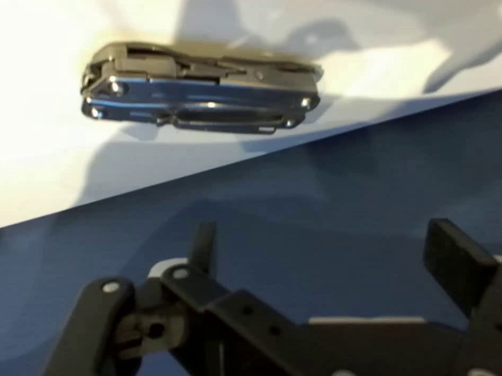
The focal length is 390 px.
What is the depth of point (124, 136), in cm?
20.7
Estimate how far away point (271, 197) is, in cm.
24.2
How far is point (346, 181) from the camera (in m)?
0.23
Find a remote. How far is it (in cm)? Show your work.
Position in the image: (204, 96)
Opposite edges: (82, 77), (319, 97)
Apparent size = sqrt((319 - 82)^2 + (97 - 77)^2) = 238 px
True size: about 9.6 cm
Distance from the camera = focal length * true size / apparent size = 390 * 9.6 / 238 = 15.7 cm
